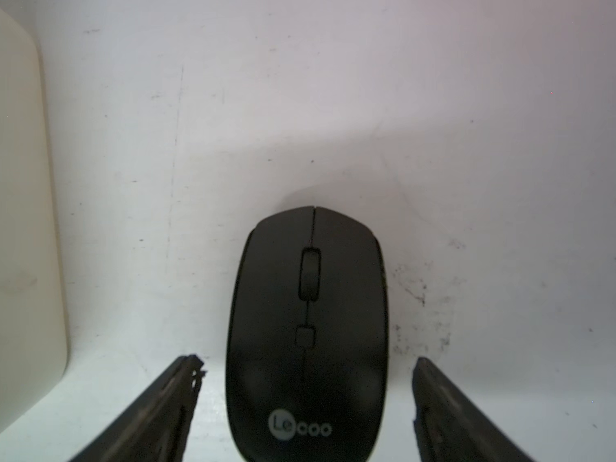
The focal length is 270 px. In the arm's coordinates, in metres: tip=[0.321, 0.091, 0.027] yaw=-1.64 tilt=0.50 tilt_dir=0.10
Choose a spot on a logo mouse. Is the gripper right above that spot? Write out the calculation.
Logo mouse: at (284, 427)
Where the gripper would land: (297, 372)
Error right in the image ≈ -0.004 m
Error up in the image ≈ -0.013 m
Image right, in the arm's axes = (cos(yaw), sin(yaw)) = (cos(-1.64), sin(-1.64)) = (-0.069, -0.998)
Image up, in the arm's axes = (-sin(yaw), cos(yaw)) = (0.998, -0.069)
Move = error right × image right + error up × image up = -0.004 × (-0.069, -0.998) + (-0.013) × (0.998, -0.069) = (-0.013, 0.005) m
Goal = tip + move = (0.321, 0.091) + (-0.013, 0.005) = (0.308, 0.096) m
Length of the move = √((-0.013)² + 0.005²) = 0.014 m
Lined up (within 0.02 m)? 0.014 < 0.02, so yes
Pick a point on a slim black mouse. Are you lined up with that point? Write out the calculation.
Slim black mouse: at (309, 325)
Where the gripper would land: (297, 372)
Error right in the image ≈ 0.004 m
Error up in the image ≈ 0.016 m
Image right, in the arm's axes = (cos(yaw), sin(yaw)) = (cos(-1.64), sin(-1.64)) = (-0.069, -0.998)
Image up, in the arm's axes = (-sin(yaw), cos(yaw)) = (0.998, -0.069)
Move = error right × image right + error up × image up = 0.004 × (-0.069, -0.998) + 0.016 × (0.998, -0.069) = (0.016, -0.005) m
Goal = tip + move = (0.321, 0.091) + (0.016, -0.005) = (0.337, 0.086) m
Length of the move = √(0.016² + (-0.005)²) = 0.017 m
Lined up (within 0.02 m)? 0.017 < 0.02, so yes
